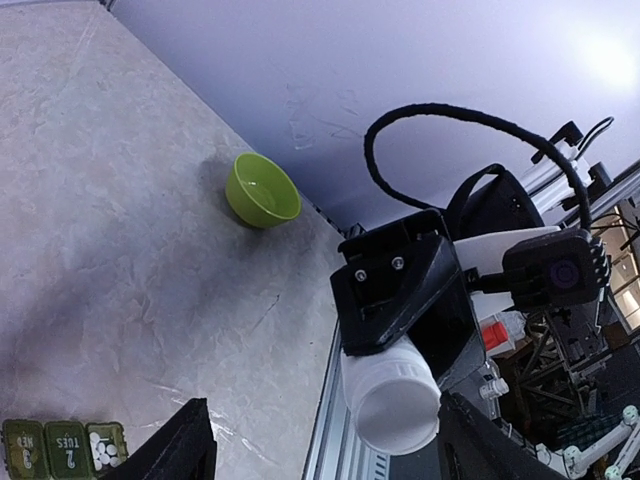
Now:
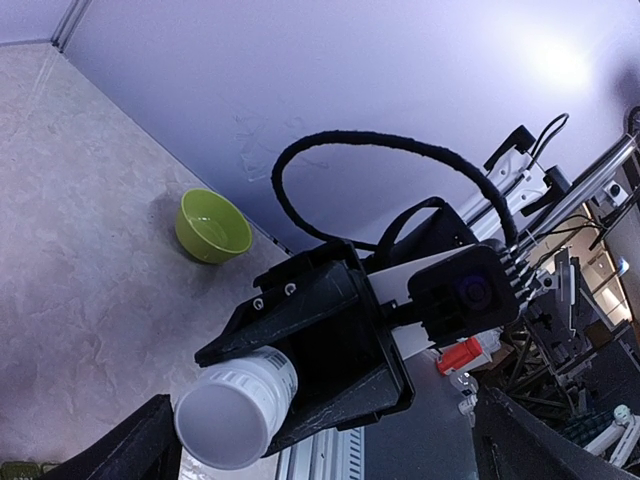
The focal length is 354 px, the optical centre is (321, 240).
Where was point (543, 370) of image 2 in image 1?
[557, 365]
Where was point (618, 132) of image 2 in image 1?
out of view
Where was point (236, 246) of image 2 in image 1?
[285, 212]
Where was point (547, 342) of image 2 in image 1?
[564, 337]
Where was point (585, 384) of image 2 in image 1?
[597, 384]
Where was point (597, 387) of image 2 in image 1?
[608, 389]
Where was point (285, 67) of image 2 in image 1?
[340, 39]
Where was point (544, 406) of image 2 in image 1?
[554, 401]
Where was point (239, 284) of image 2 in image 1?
[284, 250]
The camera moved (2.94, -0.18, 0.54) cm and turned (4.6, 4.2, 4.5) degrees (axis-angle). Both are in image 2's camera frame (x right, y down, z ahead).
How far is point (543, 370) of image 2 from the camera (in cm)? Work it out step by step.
In image 1: (557, 365)
Lens distortion: too large to triangulate
Estimated depth ≈ 298.3 cm
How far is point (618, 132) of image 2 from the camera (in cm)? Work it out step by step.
In image 1: out of view, so can't triangulate
Estimated depth ≈ 54.9 cm
